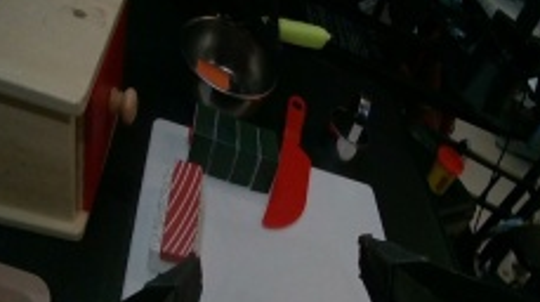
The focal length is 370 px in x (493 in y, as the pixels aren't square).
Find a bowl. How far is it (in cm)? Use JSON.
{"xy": [234, 71], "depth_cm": 46.3}
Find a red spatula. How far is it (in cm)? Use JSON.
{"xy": [286, 204], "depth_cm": 39.1}
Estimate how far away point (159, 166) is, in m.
0.359
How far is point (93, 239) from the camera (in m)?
0.297
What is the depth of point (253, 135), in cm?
37.3
